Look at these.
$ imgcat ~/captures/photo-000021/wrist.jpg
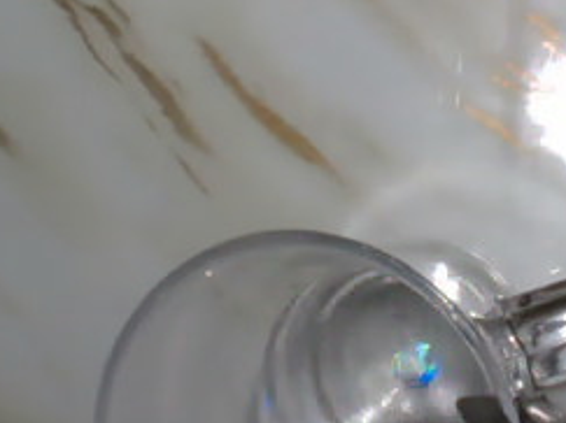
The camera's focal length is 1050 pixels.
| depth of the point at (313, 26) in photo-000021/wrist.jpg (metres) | 0.39 |
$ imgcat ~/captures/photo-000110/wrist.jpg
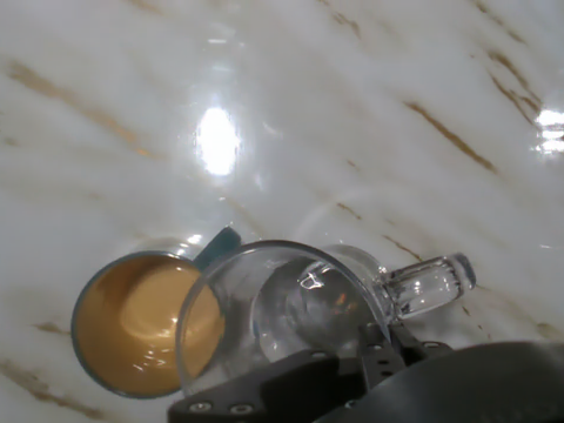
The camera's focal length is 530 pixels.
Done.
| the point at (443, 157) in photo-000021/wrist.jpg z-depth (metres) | 0.38 |
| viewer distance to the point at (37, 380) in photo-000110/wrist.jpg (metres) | 0.40 |
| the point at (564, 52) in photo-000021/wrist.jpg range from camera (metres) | 0.37 |
